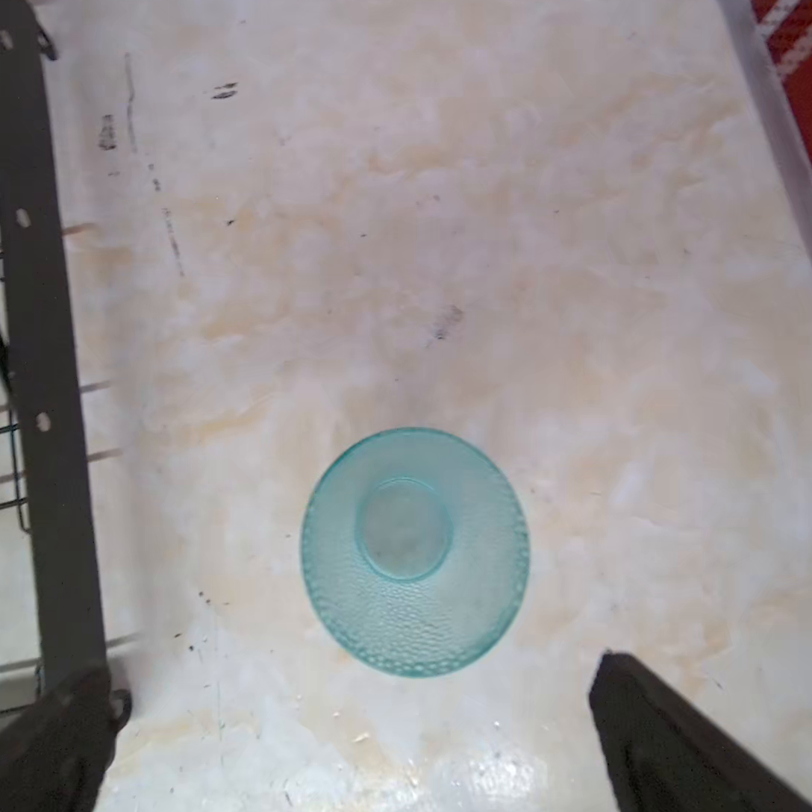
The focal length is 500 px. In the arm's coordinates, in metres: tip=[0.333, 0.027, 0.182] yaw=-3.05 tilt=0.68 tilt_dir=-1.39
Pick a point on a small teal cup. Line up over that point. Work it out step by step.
Small teal cup: at (416, 551)
Where the gripper would land: (363, 629)
Error right in the picture ≈ 0.017 m
Error up in the picture ≈ 0.024 m
Picture right, in the arm's axes = (cos(yaw), sin(yaw)) = (cos(-3.05), sin(-3.05)) = (-0.996, -0.091)
Picture up, in the arm's axes = (-sin(yaw), cos(yaw)) = (0.091, -0.996)
Move = error right · picture right + error up · picture up = 0.017 · (-0.996, -0.091) + 0.024 · (0.091, -0.996) = (-0.015, -0.025) m
New position = tip + move = (0.333, 0.027) + (-0.015, -0.025) = (0.318, 0.002) m
Length of the move = √((-0.015)² + (-0.025)²) = 0.029 m
Lined up to begin with (within 0.02 m)? 0.029 ≥ 0.02, so no
